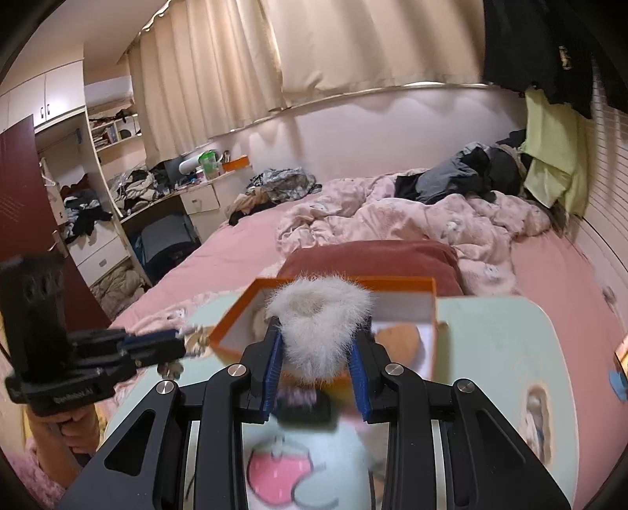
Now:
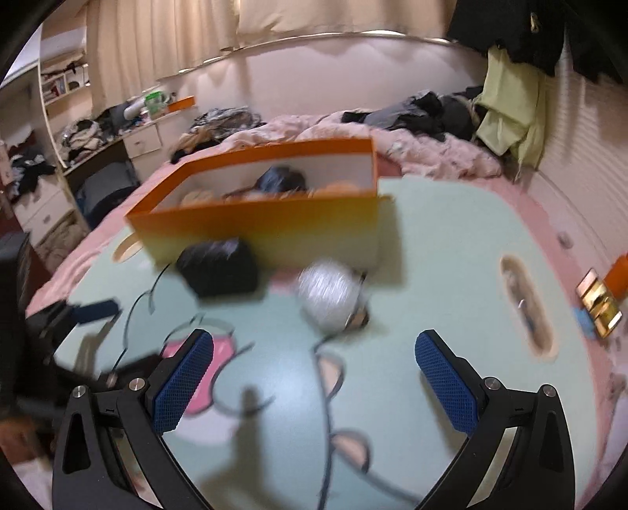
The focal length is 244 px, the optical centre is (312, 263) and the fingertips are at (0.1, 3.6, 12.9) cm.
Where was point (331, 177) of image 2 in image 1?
[394, 309]
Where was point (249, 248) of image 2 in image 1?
[324, 389]
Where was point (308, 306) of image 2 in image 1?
[371, 443]
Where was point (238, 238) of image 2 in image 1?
[316, 389]
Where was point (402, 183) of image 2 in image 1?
[457, 303]
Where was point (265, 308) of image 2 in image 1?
[336, 438]
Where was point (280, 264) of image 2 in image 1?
[349, 402]
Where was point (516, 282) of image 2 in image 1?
[539, 404]
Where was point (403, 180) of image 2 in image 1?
[458, 301]
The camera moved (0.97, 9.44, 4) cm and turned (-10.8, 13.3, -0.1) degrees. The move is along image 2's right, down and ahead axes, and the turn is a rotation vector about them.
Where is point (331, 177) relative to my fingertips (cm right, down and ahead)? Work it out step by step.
Match in image 1: (394, 309)
Lens distortion: too large to triangulate
Depth: about 25.2 cm
Right of the camera: about 2.0 cm
Down from the camera: about -9.4 cm
Offset = (right, down, depth) - fingertips = (2.0, -9.4, 25.2) - (0.1, 3.6, 12.9) = (1.9, -13.0, 12.3) cm
Between the fingers? no
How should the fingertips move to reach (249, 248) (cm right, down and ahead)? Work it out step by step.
Match in image 1: (324, 389)
Lens distortion: too large to triangulate
Depth: about 17.9 cm
Right of the camera: about -4.8 cm
Down from the camera: about -1.2 cm
Offset = (right, down, depth) - fingertips = (-4.8, -1.2, 17.9) - (0.1, 3.6, 12.9) = (-4.9, -4.8, 5.0) cm
Between the fingers? no
